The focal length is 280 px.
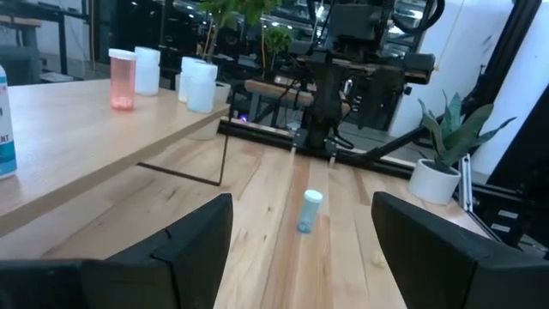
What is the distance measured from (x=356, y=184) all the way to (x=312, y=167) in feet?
0.366

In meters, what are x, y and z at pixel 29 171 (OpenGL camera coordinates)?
(-0.146, -0.008, -0.162)

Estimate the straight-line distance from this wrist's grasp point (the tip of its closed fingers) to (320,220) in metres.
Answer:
0.373

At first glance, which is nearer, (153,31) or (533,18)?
(533,18)

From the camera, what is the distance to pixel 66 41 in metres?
3.234

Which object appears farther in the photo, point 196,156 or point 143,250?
point 196,156

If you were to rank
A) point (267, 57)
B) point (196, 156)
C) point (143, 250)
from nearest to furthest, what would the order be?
point (143, 250), point (196, 156), point (267, 57)

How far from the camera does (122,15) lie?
3537mm

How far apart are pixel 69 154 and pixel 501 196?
913mm

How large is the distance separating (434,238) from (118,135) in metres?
0.249

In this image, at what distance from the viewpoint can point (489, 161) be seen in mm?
2731

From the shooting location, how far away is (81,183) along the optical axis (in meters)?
0.168

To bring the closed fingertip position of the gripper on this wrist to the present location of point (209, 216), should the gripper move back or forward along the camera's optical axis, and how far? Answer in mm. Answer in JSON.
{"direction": "back", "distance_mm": 28}

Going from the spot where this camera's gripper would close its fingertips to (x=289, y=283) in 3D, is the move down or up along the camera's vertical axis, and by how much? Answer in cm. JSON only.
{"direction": "down", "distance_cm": 12.8}

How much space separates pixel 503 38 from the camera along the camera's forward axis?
24.56 inches

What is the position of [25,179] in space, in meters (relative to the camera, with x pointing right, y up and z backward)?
(-0.141, -0.012, -0.153)

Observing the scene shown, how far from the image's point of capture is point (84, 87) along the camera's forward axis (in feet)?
1.168

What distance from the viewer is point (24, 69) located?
7.843ft

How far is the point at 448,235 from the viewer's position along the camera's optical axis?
0.069m

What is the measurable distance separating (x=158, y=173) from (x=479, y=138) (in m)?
0.643

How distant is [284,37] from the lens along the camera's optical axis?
2.448m

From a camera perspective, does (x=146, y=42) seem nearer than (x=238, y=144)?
No

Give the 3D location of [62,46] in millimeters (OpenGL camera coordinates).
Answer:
(-2537, 1305, -3241)

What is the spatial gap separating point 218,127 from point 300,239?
463 mm

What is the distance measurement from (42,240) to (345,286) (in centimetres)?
35.0

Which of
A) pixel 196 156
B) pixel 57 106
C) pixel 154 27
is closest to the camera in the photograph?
pixel 57 106

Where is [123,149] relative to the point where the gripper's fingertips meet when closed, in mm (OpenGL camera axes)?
(-130, 25, -106)
